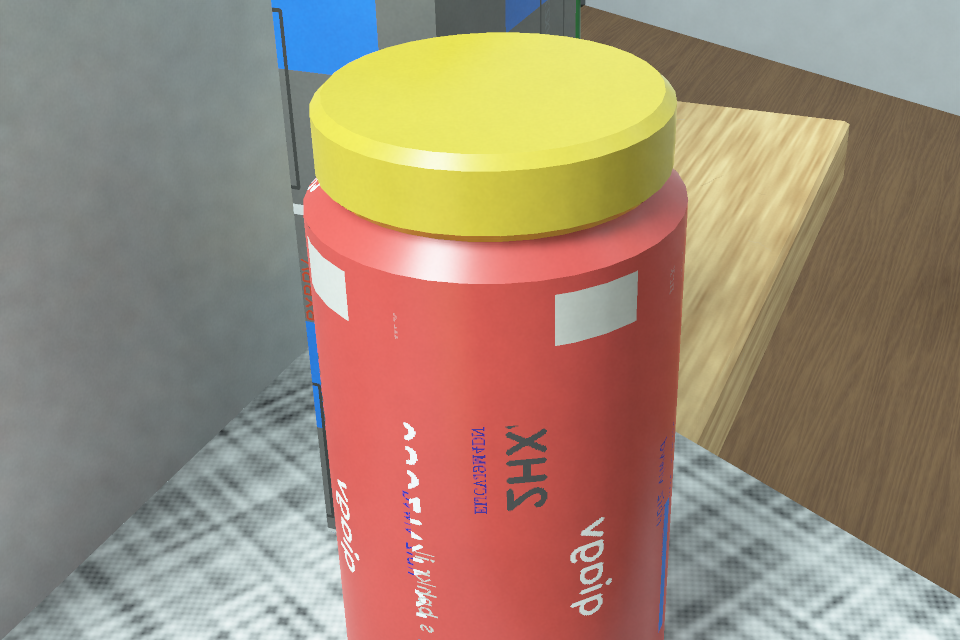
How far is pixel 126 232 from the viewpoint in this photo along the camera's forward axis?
1.085 feet

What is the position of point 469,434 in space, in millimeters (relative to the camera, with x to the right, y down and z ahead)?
(-2, 19, 224)

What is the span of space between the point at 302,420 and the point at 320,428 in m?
0.06

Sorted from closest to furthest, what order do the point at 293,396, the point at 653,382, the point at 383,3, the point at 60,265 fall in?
the point at 653,382 < the point at 383,3 < the point at 60,265 < the point at 293,396

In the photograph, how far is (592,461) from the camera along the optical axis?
0.758ft

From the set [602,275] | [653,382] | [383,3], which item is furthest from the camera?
[383,3]

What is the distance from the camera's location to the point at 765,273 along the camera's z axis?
46.4cm

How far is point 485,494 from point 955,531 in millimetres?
1550

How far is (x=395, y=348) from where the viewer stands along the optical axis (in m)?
0.22

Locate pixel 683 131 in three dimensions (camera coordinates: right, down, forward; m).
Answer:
(0.088, -0.082, 0.578)

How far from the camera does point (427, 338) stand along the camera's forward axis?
21.6 centimetres

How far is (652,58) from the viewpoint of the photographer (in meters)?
3.19

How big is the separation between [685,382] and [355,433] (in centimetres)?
18.8

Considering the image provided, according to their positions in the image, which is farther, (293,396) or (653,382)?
(293,396)

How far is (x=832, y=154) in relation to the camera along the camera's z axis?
55.5 centimetres

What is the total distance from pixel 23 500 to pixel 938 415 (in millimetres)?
1724

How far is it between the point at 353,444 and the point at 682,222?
0.07 m

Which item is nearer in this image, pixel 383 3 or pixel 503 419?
pixel 503 419

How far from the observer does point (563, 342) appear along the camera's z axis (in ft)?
0.71

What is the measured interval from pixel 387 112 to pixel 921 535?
5.106 feet

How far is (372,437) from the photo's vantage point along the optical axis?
0.768 ft

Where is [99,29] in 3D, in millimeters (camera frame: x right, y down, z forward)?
(-88, -67, 308)

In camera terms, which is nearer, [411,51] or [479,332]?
[479,332]
